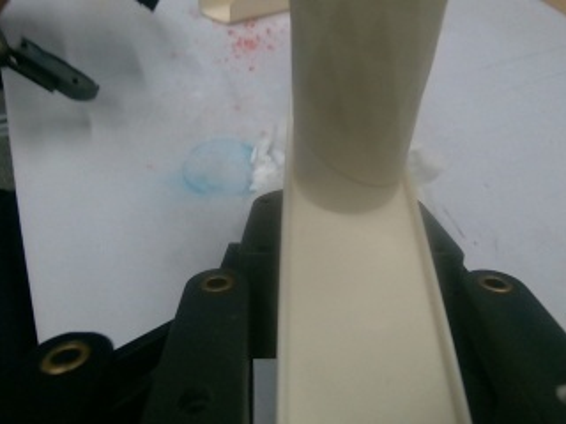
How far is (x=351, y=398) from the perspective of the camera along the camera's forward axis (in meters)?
0.06

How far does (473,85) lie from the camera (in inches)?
11.44

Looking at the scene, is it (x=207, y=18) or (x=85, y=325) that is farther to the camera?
(x=207, y=18)

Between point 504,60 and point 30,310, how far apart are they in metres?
0.39

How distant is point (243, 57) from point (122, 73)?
3.37 inches

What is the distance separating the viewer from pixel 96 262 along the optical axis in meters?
0.19

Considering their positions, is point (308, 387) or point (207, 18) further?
point (207, 18)

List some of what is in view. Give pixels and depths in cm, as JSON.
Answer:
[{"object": "scraps", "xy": [271, 159], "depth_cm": 23.0}]

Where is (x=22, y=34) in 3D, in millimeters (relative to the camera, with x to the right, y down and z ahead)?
(-190, -130, 290)

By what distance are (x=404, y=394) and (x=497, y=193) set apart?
0.663 ft

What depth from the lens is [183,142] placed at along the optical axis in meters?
0.23

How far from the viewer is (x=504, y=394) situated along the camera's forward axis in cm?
5.3

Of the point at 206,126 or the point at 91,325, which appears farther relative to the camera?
the point at 206,126

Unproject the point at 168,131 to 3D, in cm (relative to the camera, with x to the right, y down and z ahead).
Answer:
(-7.0, -5.0, 24.0)

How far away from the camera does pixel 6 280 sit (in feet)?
0.75

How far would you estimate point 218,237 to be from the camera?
0.649 ft

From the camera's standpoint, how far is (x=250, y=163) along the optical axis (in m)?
0.23

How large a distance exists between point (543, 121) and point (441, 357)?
27.8 centimetres
